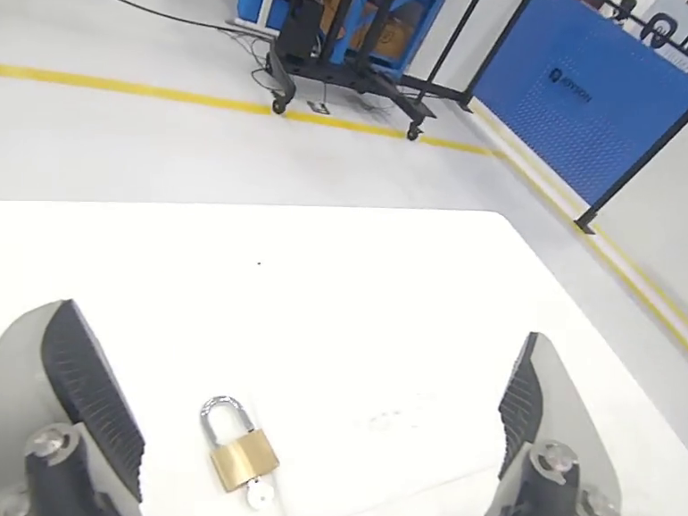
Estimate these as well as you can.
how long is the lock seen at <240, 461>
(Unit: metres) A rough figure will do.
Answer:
0.09 m.
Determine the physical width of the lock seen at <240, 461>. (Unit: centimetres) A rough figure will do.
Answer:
4 cm.
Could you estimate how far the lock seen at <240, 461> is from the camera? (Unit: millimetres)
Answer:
326 mm.
